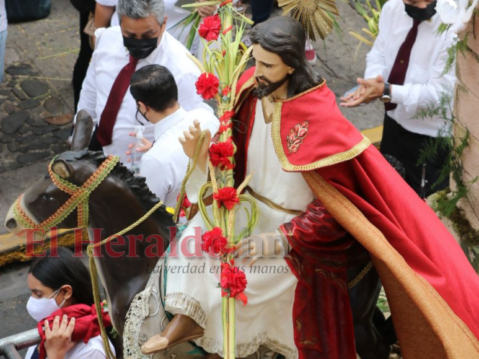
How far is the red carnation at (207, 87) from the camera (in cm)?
802.3
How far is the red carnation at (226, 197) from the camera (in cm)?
767.6
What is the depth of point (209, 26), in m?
8.117
